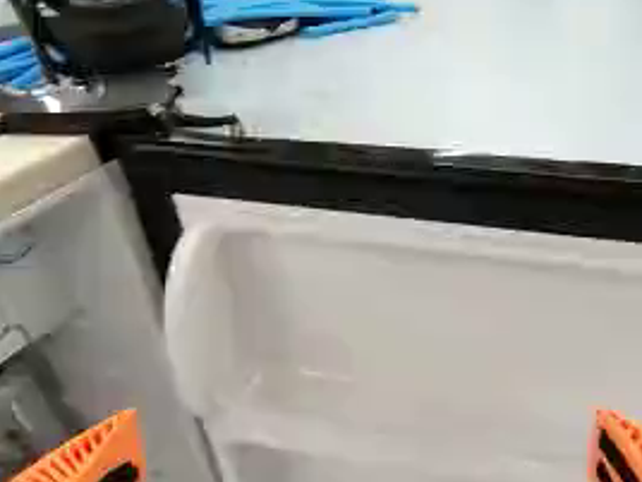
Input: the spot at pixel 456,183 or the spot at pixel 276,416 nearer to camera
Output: the spot at pixel 456,183
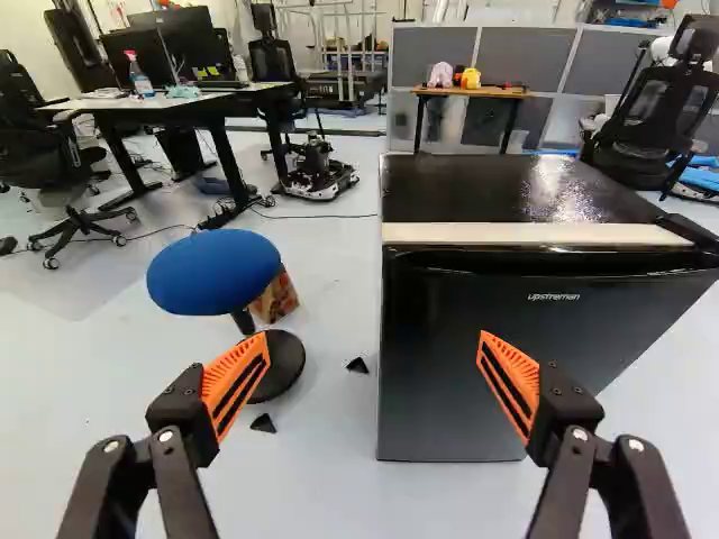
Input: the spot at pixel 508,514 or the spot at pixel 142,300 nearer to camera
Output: the spot at pixel 508,514
